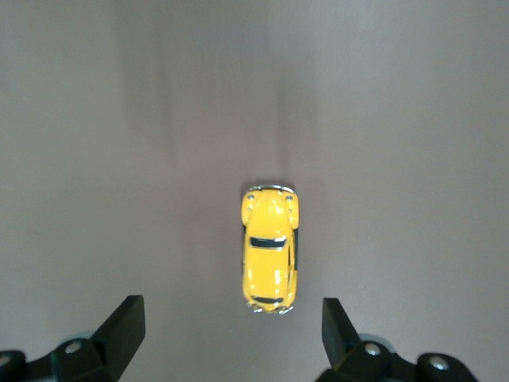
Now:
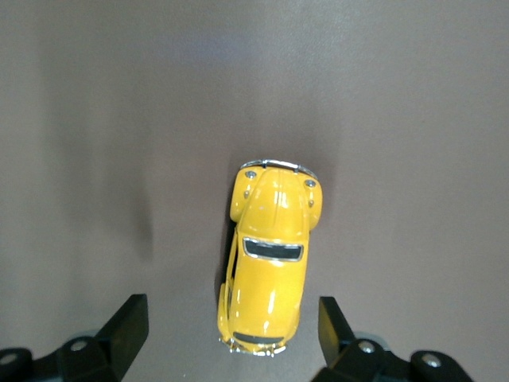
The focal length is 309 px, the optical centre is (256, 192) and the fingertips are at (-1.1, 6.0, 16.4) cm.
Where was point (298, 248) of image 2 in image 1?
[283, 240]
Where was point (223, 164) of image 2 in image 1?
[236, 190]
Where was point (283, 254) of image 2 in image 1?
[274, 245]
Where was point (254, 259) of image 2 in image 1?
[256, 249]
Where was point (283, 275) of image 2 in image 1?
[274, 258]
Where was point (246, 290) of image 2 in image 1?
[254, 270]
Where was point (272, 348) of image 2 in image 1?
[283, 309]
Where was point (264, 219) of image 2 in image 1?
[260, 224]
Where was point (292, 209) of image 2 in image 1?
[277, 216]
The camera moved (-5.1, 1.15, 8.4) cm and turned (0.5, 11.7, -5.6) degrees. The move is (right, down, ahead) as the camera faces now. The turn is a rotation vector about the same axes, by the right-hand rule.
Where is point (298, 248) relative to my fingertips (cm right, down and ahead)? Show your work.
Match in image 1: (283, 240)
Lens distortion: small
With the camera's turn undone = (283, 240) rotated by (-0.5, -11.7, 5.6) degrees = (215, 242)
Disparity in x = 215 - 298 = -83 px
Pixels from centre = 215 - 256 = -41 px
Depth = (focal length * move right - pixels from centre * move ahead) / disparity = (309 * (-5.1) - (-41) * 8.4) / (-83) = (-1575.9 - (-344.4)) / (-83) = -1231.5 / (-83) = 14.8 cm
Right of the camera = (x - centre x) * depth / focal length = (298 - 256) * 14.8 / 309 = 2.0 cm
Down from the camera = (y - centre y) * depth / focal length = (248 - 192) * 14.8 / 309 = 2.7 cm
Offset = (right, down, depth) - fingertips = (2.0, 2.7, 14.8) - (-1.1, 6.0, 16.4) = (3.1, -3.3, -1.6) cm
Between the fingers? no
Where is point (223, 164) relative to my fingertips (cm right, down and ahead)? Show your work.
Match in image 1: (236, 190)
Lens distortion: small
With the camera's turn undone = (236, 190) rotated by (-0.5, -11.7, 5.6) degrees = (171, 188)
Disparity in x = 171 - 223 = -52 px
Pixels from centre = 171 - 256 = -85 px
Depth = (focal length * move right - pixels from centre * move ahead) / disparity = (309 * (-5.1) - (-85) * 8.4) / (-52) = (-1575.9 - (-714)) / (-52) = -861.9 / (-52) = 16.6 cm
Right of the camera = (x - centre x) * depth / focal length = (223 - 256) * 16.6 / 309 = -1.8 cm
Down from the camera = (y - centre y) * depth / focal length = (164 - 192) * 16.6 / 309 = -1.5 cm
Offset = (right, down, depth) - fingertips = (-1.8, -1.5, 16.6) - (-1.1, 6.0, 16.4) = (-0.7, -7.5, 0.2) cm
Between the fingers? no
